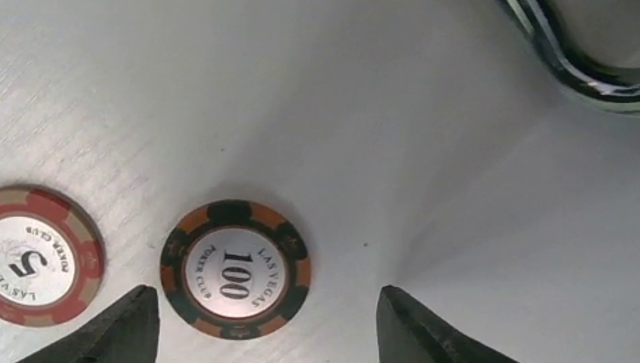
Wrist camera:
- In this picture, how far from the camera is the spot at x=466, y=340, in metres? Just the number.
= 0.106
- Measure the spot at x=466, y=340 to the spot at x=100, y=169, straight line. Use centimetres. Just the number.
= 9.6
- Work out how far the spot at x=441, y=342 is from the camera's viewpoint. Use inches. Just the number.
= 4.1
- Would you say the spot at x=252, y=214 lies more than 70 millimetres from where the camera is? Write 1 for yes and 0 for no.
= 1
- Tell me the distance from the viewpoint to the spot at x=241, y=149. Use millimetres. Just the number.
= 145
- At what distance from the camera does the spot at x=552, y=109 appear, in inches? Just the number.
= 5.7
